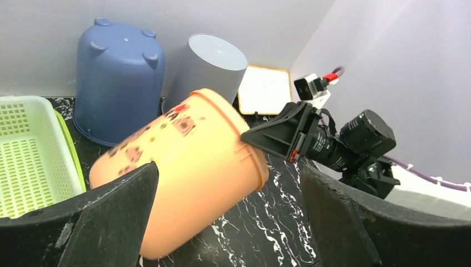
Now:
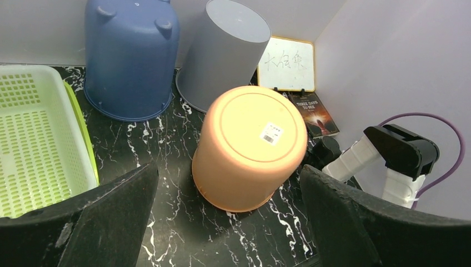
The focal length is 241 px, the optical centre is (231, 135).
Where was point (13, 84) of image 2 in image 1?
[5, 114]
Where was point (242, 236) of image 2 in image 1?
[231, 254]
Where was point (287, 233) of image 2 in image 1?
[275, 249]
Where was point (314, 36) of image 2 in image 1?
[288, 65]
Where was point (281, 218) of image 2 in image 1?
[268, 234]
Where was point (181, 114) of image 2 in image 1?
hidden
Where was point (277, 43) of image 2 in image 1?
[255, 71]
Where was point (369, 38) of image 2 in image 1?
[336, 65]
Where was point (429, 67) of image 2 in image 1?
[388, 87]
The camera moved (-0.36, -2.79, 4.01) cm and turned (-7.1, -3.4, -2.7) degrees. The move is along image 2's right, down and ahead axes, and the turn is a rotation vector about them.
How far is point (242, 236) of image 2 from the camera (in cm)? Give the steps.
Same point in image 1: (231, 254)
Lens distortion: small
With the camera's turn undone = (231, 254) rotated by (7.1, 3.4, 2.7) degrees = (240, 219)
Disparity in y = 219 - 236 = -17 px
Pixels from centre = 219 - 135 = 84 px
Depth = (focal length * move down - pixels from centre * move ahead) / disparity = (241 * (-2.79) - 84 * 4.01) / (-17) = (-672.39 - 336.84) / (-17) = -1009.23 / (-17) = 59.4 cm
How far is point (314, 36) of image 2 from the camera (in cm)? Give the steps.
Same point in image 1: (288, 65)
Lens distortion: small
With the camera's turn undone = (288, 65) rotated by (7.1, 3.4, 2.7) degrees = (311, 33)
Disparity in x = 311 - 314 = -3 px, too small to triangulate
Depth ≈ 101.0 cm
